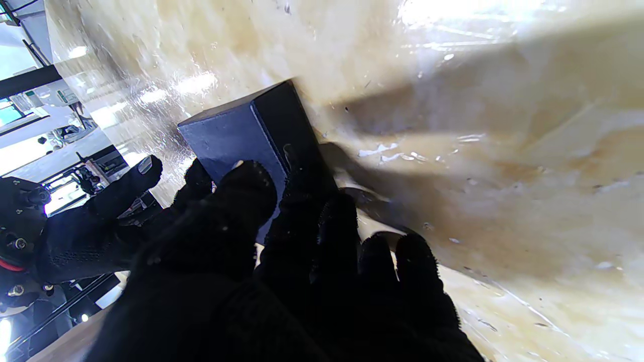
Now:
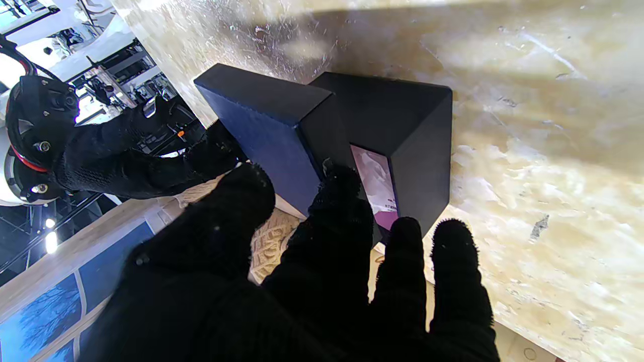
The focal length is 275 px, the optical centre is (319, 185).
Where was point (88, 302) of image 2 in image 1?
out of view
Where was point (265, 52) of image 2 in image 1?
hidden
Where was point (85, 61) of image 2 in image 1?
[75, 156]
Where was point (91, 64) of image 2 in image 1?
[80, 159]
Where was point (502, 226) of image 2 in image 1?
out of view
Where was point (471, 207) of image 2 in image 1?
out of view
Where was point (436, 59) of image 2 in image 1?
hidden
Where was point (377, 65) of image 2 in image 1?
hidden
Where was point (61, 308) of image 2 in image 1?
out of view
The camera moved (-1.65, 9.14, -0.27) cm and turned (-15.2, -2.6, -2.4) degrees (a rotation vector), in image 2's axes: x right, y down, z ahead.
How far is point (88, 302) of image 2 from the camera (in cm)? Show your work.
In image 1: out of view, so can't triangulate
Depth by eye ≈ 64.6 cm
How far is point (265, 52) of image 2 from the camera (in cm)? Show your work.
In image 1: hidden, so can't triangulate
Depth by eye ≈ 32.3 cm
